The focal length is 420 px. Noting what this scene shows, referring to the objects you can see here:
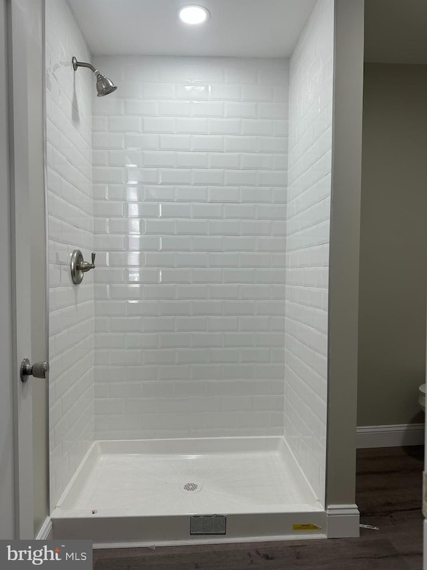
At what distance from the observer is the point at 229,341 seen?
9.05ft

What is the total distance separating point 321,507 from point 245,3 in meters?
2.52

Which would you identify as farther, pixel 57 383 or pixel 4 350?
pixel 57 383

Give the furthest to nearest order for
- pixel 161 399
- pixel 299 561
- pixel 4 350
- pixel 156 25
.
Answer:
1. pixel 161 399
2. pixel 156 25
3. pixel 299 561
4. pixel 4 350

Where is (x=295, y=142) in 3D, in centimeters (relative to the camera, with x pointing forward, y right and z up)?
(254, 50, 86)

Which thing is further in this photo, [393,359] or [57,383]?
[393,359]

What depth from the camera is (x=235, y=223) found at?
8.94 feet

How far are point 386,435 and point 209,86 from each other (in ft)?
8.89

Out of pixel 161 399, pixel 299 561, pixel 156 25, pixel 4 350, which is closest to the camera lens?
pixel 4 350

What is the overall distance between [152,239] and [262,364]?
1.09 meters

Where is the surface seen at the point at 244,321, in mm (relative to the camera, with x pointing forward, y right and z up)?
(2762, 205, -238)

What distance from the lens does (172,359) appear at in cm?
274

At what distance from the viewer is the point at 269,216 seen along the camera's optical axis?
274 cm

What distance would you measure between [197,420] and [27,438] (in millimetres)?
1697

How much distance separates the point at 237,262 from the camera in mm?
2746

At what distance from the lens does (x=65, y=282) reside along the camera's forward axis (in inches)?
82.2

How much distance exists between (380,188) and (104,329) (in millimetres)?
2139

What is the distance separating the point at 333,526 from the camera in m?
1.94

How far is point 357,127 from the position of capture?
6.25ft

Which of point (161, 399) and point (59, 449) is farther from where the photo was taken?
point (161, 399)

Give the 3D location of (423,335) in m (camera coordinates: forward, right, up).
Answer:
(3.09, 1.56, -0.37)

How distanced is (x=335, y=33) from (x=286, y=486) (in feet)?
7.67

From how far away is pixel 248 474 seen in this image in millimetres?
2516
